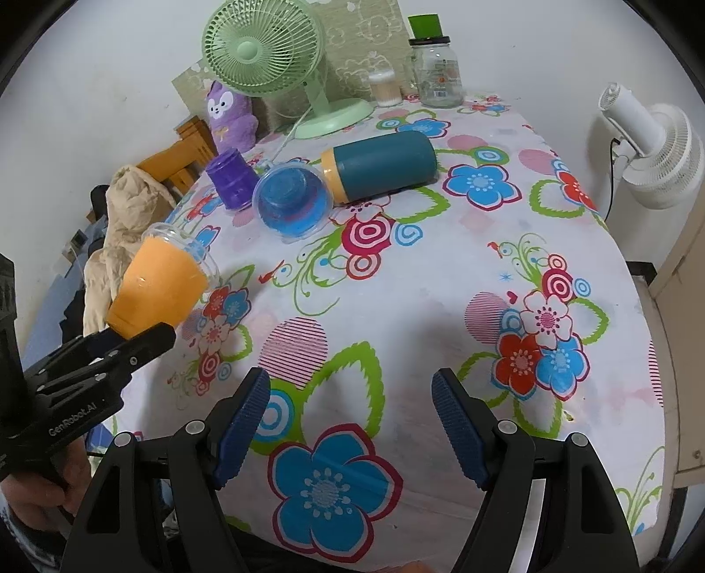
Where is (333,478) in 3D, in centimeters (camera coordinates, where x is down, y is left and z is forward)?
(10.6, 1.0, 13.8)

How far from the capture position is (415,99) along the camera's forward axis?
435mm

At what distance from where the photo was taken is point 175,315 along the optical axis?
161 millimetres

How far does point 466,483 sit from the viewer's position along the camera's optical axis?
115 mm

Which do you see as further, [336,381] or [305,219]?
[305,219]

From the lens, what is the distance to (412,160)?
22.8 cm

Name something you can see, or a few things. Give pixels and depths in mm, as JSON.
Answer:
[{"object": "blue cup", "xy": [293, 203], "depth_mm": 287}, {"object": "teal tumbler", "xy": [379, 165], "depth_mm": 233}]

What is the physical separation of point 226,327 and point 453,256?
208 millimetres

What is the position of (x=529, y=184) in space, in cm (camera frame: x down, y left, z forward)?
(-12.2, -18.6, 21.7)

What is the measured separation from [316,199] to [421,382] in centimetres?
21.4

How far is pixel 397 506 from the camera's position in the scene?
0.119 meters

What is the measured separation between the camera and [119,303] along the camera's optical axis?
0.137 m

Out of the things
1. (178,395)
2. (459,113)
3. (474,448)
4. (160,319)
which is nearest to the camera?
(474,448)

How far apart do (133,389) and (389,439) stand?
0.978 ft

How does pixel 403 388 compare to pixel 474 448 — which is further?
pixel 403 388

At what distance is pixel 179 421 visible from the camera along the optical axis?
7.59 inches

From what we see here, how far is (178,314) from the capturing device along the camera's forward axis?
16.3 centimetres

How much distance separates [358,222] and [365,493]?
0.225 meters
